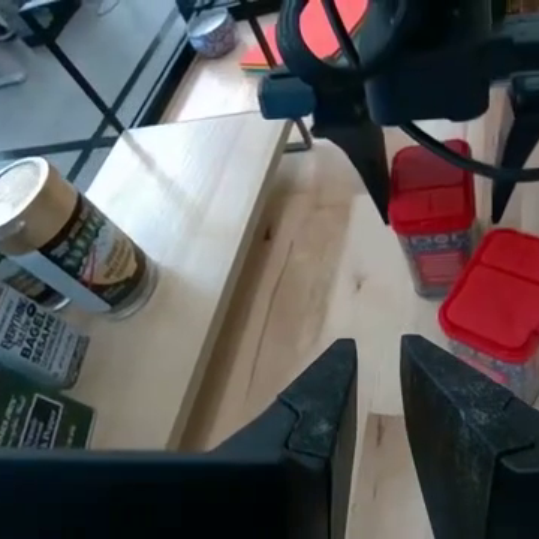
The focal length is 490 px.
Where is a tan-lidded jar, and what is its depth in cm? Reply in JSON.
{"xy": [30, 214], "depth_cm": 27.1}
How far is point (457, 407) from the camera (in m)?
0.07
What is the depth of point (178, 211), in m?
0.40
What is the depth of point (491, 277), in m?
0.23
